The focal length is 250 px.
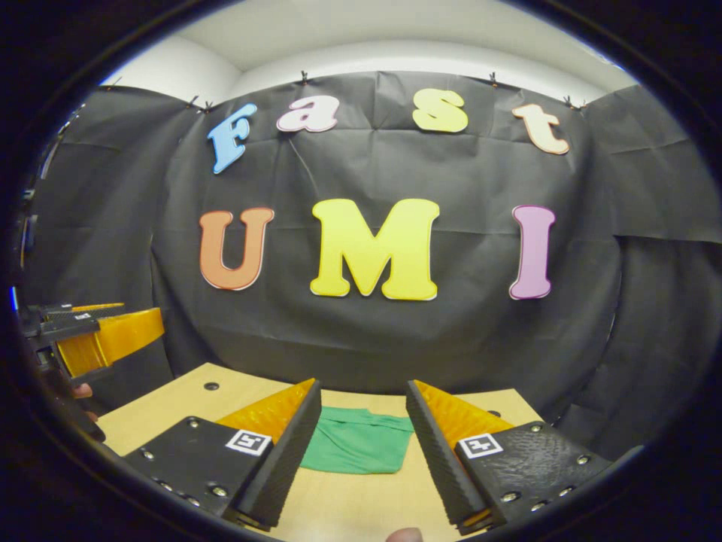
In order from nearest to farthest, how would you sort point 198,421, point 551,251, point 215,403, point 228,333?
point 198,421 < point 215,403 < point 551,251 < point 228,333

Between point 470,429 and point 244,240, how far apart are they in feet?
2.55

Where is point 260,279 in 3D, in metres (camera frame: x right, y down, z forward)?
(-0.307, 0.028, 0.690)

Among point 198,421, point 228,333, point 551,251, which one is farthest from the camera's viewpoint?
point 228,333

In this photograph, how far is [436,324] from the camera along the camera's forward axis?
0.61 meters

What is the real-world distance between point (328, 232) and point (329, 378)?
0.49 meters

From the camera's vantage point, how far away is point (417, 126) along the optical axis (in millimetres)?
643

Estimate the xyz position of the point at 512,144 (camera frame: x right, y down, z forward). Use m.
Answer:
(0.495, -0.482, 0.573)

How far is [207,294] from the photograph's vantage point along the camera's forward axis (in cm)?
71.3

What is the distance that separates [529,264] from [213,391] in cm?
102.1

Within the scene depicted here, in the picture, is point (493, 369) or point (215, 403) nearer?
point (215, 403)

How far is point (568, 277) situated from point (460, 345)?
42.6cm

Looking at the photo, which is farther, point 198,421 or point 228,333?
point 228,333

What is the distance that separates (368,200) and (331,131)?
33.0 centimetres

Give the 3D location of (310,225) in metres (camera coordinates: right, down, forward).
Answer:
(-0.148, -0.150, 0.676)

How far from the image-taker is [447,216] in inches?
24.39

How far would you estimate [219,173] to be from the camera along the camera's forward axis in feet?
2.40

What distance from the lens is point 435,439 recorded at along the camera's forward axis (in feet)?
0.24

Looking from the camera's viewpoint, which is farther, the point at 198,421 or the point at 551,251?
the point at 551,251

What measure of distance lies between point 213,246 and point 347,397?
0.71 m

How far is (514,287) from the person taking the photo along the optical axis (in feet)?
1.87

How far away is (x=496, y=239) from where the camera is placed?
0.59m

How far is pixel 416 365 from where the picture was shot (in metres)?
0.63
